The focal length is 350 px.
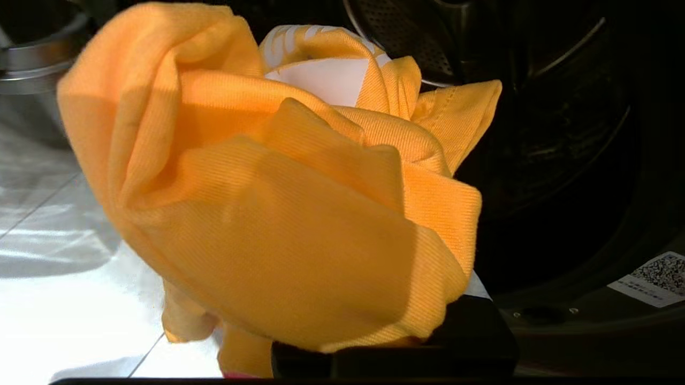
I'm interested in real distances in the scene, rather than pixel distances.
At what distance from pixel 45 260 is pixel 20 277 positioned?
0.043 meters

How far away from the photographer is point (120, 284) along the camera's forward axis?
65.3cm

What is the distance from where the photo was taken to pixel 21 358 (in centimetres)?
57.0

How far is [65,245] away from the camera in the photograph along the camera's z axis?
641 mm

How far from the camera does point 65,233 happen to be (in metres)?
0.646

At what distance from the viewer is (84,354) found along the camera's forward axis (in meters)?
0.599

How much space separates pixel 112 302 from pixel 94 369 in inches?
4.45

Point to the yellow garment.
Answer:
[278,214]

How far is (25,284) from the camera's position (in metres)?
0.603

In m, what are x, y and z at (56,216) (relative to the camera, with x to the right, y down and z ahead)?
(-0.514, 0.048, 0.613)

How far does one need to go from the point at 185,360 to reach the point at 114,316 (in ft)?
0.504

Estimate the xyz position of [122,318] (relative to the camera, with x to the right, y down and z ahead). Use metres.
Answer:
(-0.411, 0.241, 0.637)

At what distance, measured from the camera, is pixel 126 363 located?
0.615 metres

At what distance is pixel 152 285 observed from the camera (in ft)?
2.198
